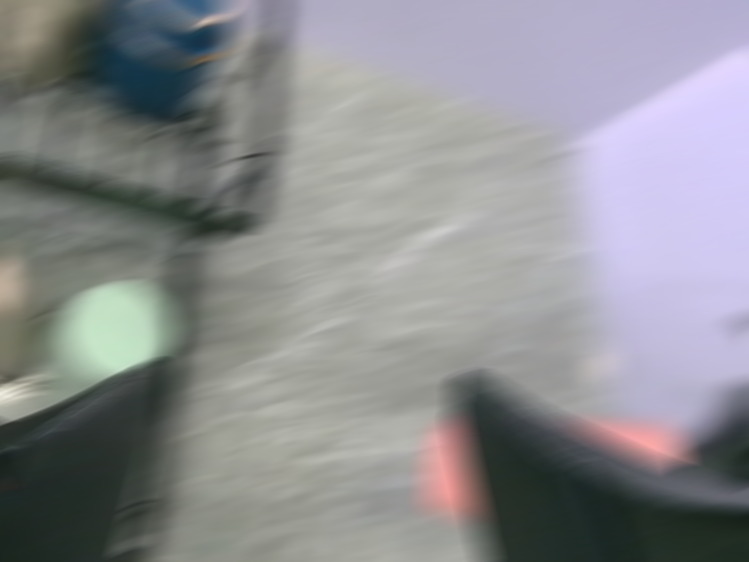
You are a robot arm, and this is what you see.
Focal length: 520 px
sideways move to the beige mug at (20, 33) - 0.138 meters to the left
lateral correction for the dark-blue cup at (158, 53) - left
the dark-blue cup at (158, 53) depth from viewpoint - 0.250 meters
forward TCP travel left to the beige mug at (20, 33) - 0.168 meters
